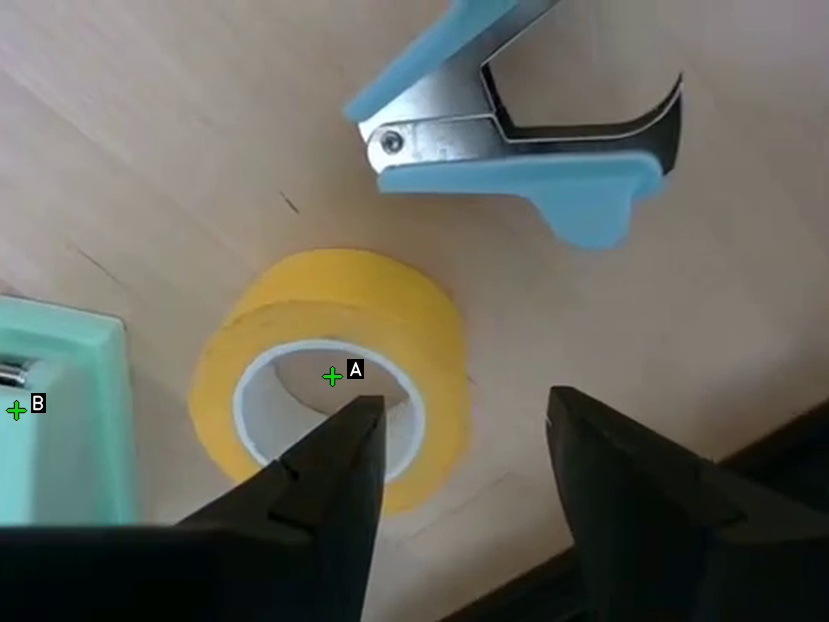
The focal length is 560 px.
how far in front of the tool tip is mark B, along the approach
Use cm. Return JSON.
{"estimate_cm": 0.8}
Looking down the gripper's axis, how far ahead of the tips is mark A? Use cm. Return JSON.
{"estimate_cm": 3.6}
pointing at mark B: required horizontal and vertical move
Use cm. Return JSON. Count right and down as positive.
{"right_cm": -9.5, "down_cm": 0.5}
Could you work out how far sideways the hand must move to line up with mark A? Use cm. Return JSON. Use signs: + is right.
{"right_cm": -3.1}
